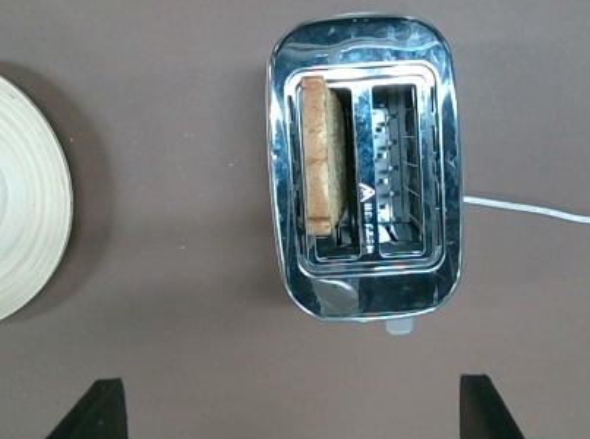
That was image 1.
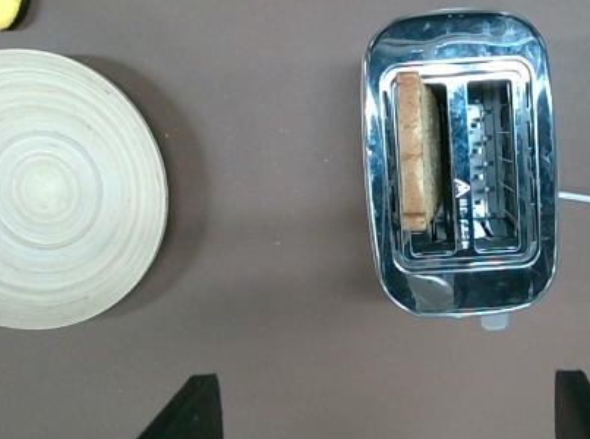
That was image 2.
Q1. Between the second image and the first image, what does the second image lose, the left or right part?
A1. right

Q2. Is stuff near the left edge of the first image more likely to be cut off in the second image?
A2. no

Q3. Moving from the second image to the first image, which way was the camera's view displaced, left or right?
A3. right

